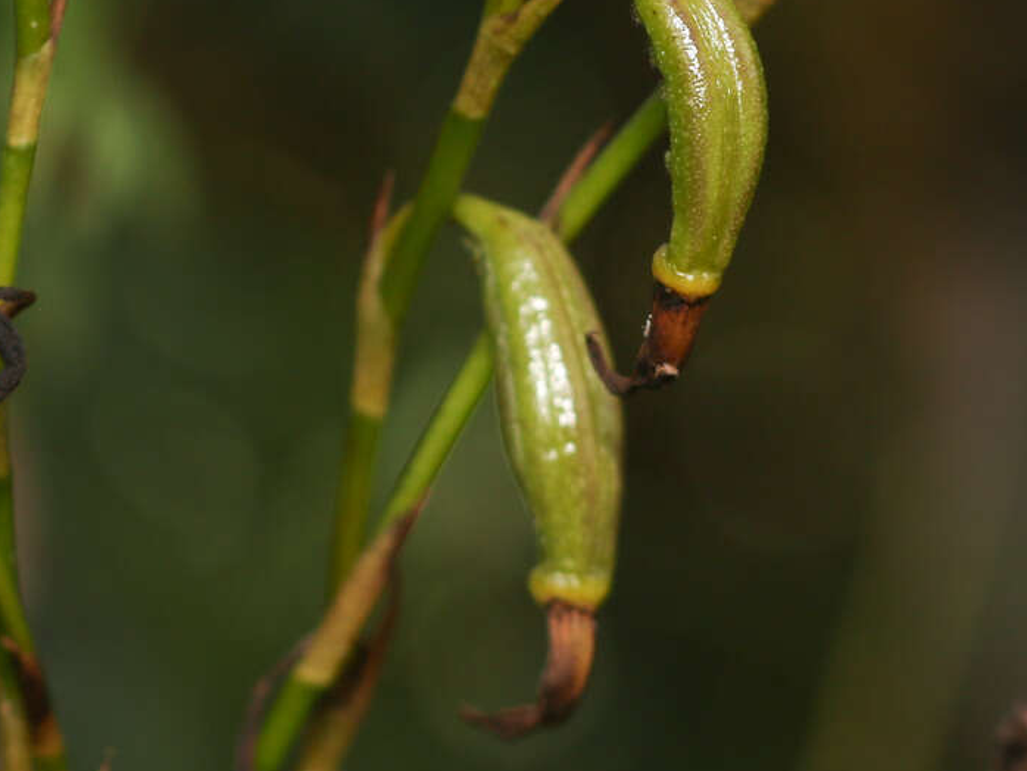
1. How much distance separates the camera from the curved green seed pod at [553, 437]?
0.14 m.
